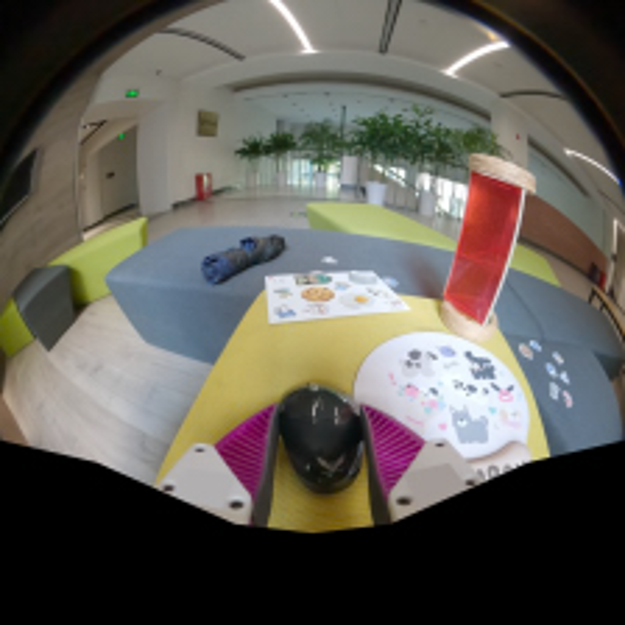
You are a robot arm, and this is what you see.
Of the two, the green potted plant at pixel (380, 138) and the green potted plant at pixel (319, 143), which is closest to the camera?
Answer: green potted plant at pixel (380, 138)
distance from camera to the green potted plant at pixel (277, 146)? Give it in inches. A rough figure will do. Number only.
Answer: 202
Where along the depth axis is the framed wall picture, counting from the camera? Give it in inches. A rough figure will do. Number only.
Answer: 154
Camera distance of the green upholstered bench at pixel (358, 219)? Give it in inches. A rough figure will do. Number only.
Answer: 42
